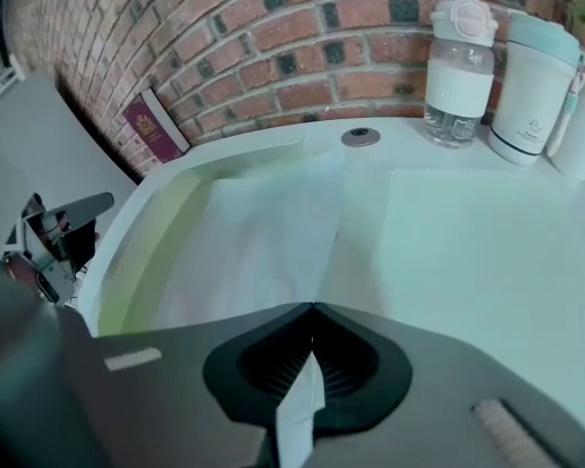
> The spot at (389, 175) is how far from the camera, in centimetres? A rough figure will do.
About 16 cm.
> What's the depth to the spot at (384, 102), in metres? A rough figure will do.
I'd estimate 0.21 m.
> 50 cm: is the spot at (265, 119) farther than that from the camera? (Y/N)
N
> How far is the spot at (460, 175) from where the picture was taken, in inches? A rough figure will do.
Approximately 5 in.
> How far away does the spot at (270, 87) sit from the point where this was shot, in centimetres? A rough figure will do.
Approximately 26 cm.
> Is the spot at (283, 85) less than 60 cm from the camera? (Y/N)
Y
